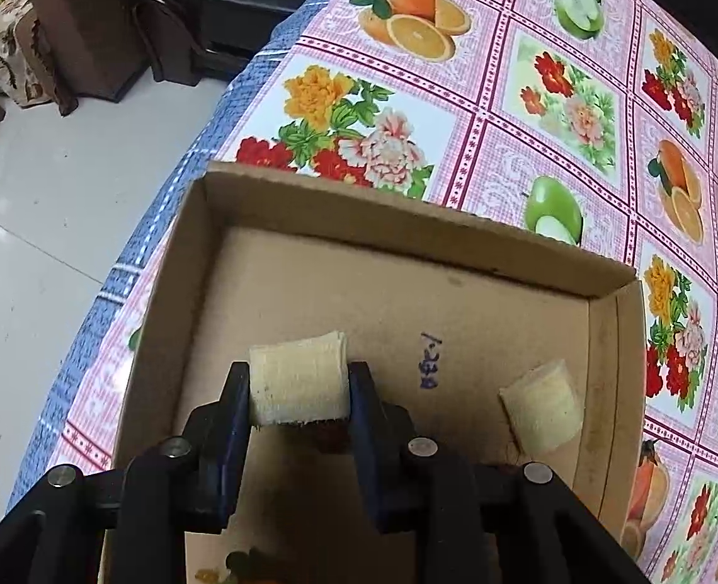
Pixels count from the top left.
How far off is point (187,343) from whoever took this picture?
Around 14.3 cm.
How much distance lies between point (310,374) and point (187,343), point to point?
Around 6.7 cm.
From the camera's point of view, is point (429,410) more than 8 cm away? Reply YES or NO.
YES.
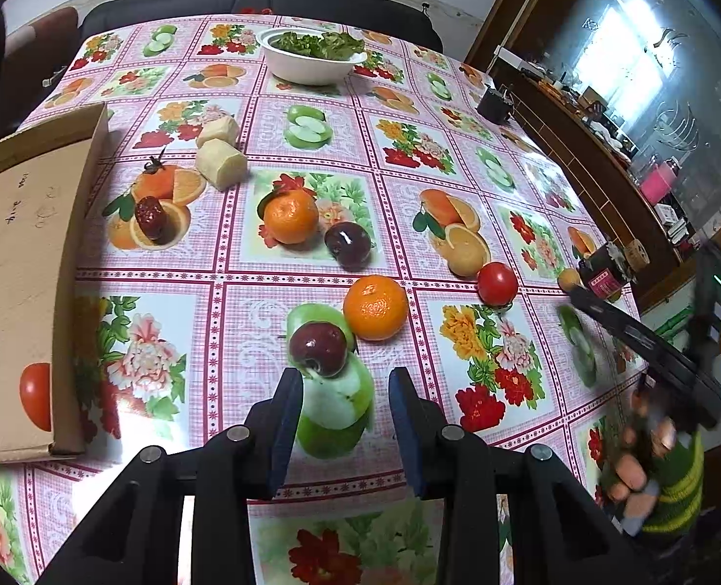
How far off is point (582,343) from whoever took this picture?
Around 24.1 cm.
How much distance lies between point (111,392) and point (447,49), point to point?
Around 193.0 cm.
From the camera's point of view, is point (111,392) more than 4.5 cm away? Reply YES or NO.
YES.
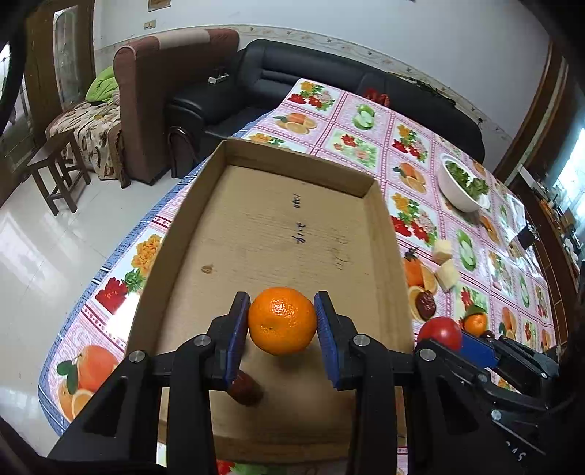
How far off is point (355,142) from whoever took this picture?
Around 39.4 cm.
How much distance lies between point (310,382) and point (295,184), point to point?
Around 22.5 cm.
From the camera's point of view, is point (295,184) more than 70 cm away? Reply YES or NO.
NO.
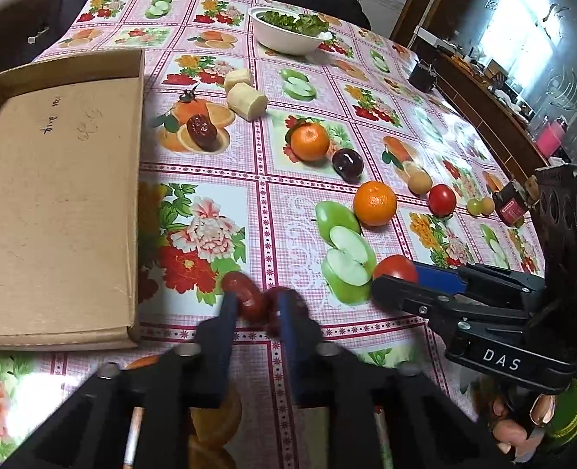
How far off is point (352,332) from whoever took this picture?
Around 16.1 cm.
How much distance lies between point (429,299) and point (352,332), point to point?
Around 5.5 cm.
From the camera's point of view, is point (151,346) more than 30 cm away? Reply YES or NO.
NO.
